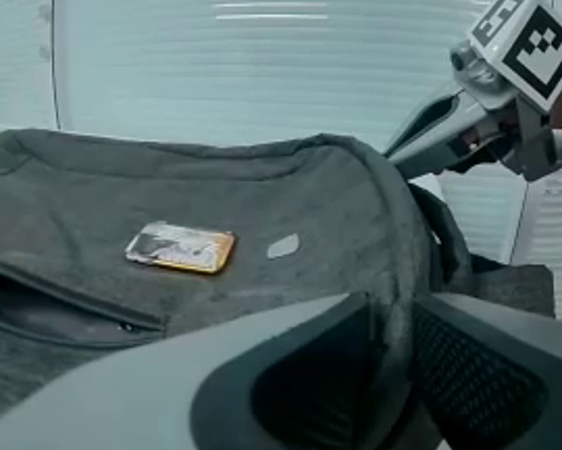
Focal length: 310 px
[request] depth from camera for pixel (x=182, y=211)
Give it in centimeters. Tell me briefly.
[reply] Along the camera's viewing axis, pixel (x=182, y=211) is 27.3 cm out.
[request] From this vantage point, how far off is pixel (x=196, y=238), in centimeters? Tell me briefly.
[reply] The z-distance from the camera to pixel (x=196, y=238) is 24.2 cm.
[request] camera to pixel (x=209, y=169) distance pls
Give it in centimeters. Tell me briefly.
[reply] The distance from the camera to pixel (x=209, y=169) is 32.1 cm.
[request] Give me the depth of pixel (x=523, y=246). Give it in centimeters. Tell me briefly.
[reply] The depth at pixel (x=523, y=246) is 52.0 cm.
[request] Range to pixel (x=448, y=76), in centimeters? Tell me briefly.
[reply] Pixel (x=448, y=76) has a depth from the camera of 42.1 cm.
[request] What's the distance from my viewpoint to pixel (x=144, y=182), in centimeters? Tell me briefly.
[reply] The depth of pixel (x=144, y=182) is 30.5 cm.
